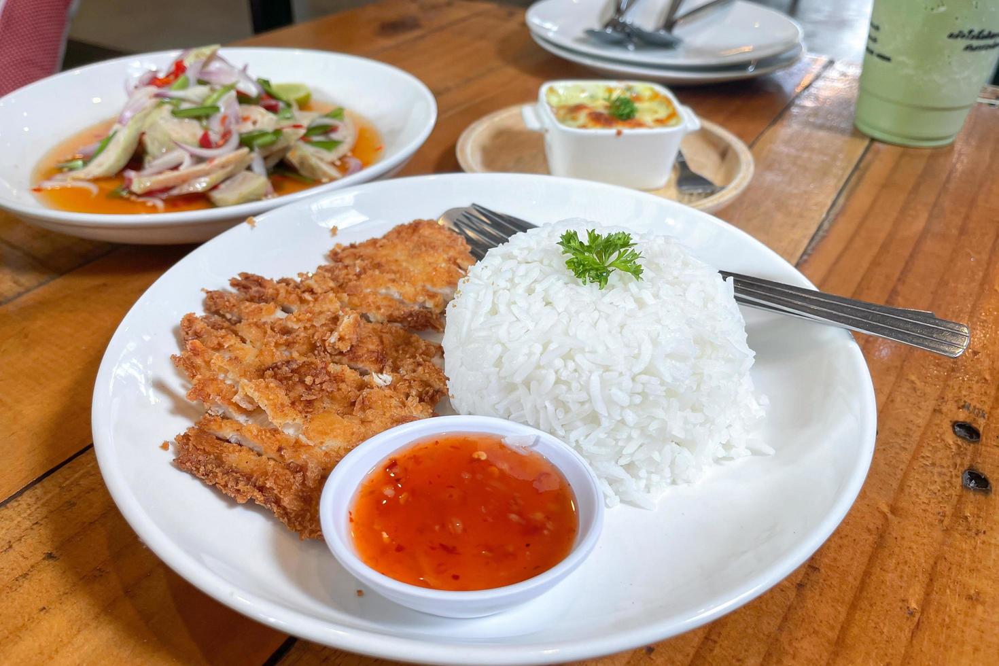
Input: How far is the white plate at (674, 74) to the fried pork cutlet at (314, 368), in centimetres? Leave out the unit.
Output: 35.3
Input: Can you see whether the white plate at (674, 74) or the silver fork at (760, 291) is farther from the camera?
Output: white plate
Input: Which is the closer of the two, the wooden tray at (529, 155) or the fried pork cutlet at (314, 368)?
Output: fried pork cutlet
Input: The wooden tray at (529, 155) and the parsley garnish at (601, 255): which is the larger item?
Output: wooden tray
